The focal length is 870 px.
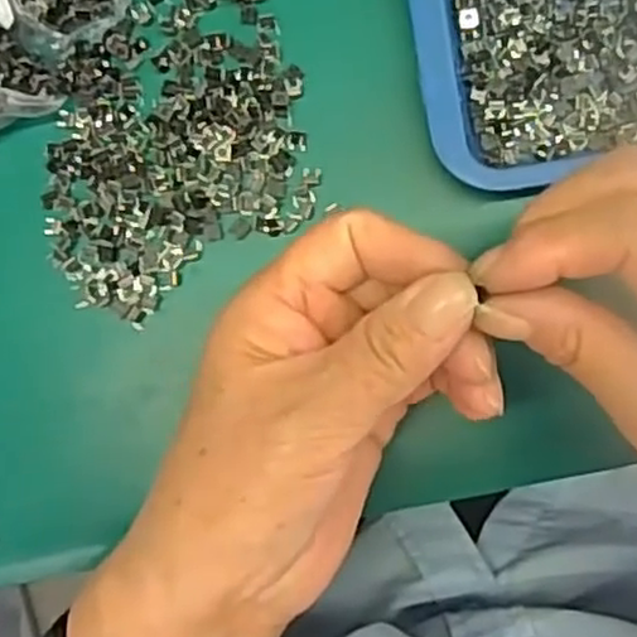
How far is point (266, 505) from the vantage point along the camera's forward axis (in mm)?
224

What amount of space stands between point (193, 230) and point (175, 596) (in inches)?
5.64

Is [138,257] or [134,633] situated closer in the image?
[134,633]

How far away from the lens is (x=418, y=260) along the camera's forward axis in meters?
0.237

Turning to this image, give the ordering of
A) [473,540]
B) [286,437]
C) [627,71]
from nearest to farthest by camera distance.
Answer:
[286,437]
[627,71]
[473,540]

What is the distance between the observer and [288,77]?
0.330 m

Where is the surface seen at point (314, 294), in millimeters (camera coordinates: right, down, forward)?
(-1, -7, 242)

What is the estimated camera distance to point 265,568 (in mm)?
235

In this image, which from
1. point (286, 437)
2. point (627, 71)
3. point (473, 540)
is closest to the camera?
point (286, 437)

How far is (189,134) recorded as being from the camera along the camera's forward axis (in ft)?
1.091

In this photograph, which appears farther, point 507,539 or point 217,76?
point 507,539

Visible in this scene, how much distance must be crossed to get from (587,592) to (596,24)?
0.248 m

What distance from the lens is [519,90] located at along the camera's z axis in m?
0.315

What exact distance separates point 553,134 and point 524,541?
21.1cm

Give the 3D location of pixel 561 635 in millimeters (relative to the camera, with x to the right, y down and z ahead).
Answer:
(89, 114, 332)

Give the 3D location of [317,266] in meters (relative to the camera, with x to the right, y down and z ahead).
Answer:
(0.000, -0.015, 0.241)

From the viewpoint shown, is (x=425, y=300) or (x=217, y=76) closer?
(x=425, y=300)

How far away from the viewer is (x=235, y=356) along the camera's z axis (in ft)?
0.773

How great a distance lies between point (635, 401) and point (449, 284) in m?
0.056

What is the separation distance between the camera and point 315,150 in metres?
0.332

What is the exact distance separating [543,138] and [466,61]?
0.041 meters

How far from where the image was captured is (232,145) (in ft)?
1.083

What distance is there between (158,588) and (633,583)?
9.93 inches
